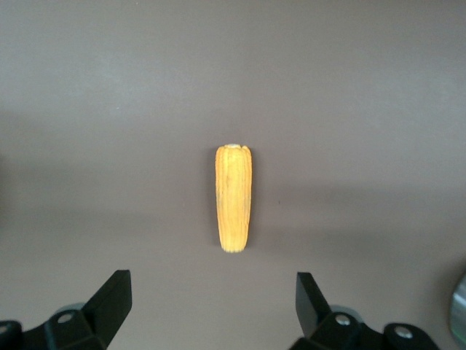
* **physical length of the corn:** 16 centimeters
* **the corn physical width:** 5 centimeters
